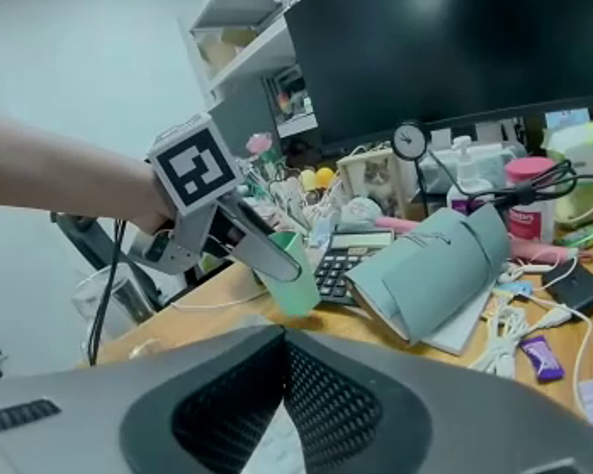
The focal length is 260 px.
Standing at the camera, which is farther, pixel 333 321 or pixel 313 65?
pixel 313 65

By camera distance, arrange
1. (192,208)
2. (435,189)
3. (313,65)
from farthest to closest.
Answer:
(313,65), (435,189), (192,208)

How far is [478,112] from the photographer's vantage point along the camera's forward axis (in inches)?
12.89

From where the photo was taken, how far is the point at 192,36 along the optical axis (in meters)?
1.17

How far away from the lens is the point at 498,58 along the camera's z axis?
0.864 feet

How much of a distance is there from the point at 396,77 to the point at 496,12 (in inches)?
7.78

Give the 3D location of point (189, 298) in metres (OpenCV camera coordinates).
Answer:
(-0.222, 0.132, 0.511)

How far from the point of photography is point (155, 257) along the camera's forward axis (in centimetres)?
23.8

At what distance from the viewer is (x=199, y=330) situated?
0.41 m

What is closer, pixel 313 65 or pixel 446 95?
pixel 446 95

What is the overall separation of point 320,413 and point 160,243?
21.5cm

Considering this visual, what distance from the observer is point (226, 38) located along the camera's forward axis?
1105 millimetres

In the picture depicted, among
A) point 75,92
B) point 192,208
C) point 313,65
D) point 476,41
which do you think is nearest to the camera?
point 192,208

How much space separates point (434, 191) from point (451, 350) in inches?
11.21

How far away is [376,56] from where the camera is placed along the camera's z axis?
0.39 metres

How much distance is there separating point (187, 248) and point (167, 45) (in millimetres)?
1626

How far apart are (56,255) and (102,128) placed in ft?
2.25

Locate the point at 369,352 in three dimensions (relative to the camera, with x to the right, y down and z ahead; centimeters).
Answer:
(2.6, 4.3, 8.9)

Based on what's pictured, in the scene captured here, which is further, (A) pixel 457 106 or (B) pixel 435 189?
(B) pixel 435 189

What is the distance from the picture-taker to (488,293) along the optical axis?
259mm

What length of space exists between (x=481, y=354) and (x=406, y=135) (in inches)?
12.56

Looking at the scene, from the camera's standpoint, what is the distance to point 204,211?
0.21 meters

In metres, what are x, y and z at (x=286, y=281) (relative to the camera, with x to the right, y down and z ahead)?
(-0.011, 0.047, 0.270)
